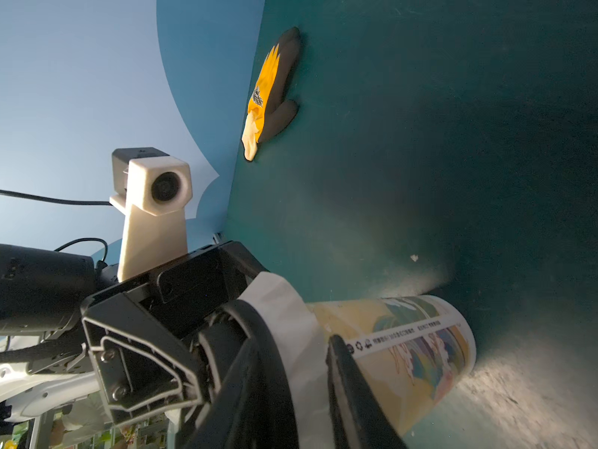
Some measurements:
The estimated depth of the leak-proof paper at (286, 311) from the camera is 104 mm.
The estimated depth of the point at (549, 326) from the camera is 160 mm.
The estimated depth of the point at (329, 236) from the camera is 313 mm.
